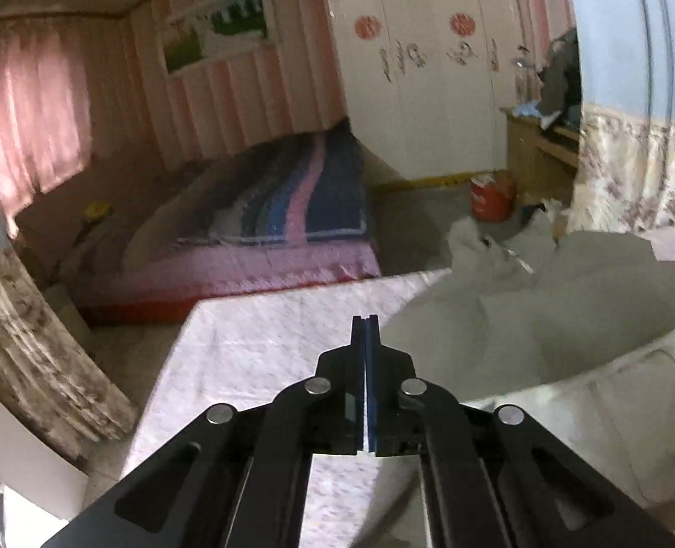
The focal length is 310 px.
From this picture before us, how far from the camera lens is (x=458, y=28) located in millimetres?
1700

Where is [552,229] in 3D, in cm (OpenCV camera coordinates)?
(33.5, -6.4, 40.1)

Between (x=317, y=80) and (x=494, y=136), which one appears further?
(x=317, y=80)

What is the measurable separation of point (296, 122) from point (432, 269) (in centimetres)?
207.0

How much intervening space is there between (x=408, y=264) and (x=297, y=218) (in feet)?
2.414

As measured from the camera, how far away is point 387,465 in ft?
0.733

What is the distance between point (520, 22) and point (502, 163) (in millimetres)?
1313

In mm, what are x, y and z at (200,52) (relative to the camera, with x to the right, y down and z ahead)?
(-1426, -2130, 2287)

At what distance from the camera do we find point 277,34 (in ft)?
7.289

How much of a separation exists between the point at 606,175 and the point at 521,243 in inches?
10.21

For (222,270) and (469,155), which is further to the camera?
(469,155)

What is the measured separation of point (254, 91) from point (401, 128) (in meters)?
1.504

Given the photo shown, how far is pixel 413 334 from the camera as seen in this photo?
0.302m

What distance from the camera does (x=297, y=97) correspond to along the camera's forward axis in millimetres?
2612

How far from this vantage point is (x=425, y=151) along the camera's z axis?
7.644ft

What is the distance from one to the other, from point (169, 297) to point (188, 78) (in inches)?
93.74

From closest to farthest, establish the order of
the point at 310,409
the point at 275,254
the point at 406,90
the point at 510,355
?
the point at 310,409 < the point at 510,355 < the point at 275,254 < the point at 406,90

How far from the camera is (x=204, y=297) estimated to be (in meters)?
1.445

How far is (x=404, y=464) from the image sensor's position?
0.737ft

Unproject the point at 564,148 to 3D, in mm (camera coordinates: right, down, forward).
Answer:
(1107, -599, 1135)

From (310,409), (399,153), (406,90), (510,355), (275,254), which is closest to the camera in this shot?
(310,409)

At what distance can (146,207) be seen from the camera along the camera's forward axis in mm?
1885

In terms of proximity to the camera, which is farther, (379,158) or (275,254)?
(379,158)
